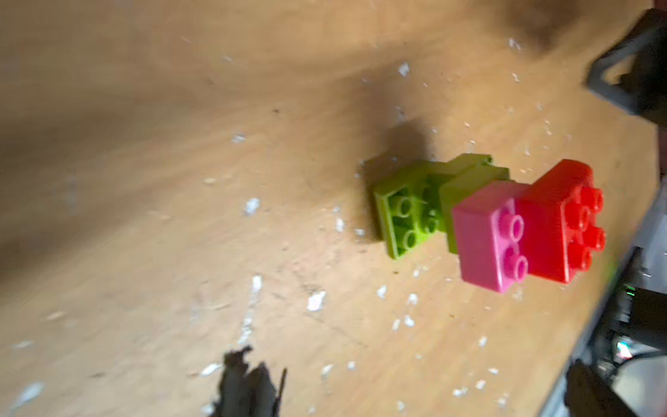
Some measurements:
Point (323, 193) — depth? 188 millimetres, roughly.
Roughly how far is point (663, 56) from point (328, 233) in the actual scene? Estimated: 237 millimetres.
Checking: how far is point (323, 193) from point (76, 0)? It's about 106 millimetres.
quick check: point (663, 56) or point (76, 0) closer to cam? point (76, 0)
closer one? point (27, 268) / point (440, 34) Point (27, 268) sits closer.
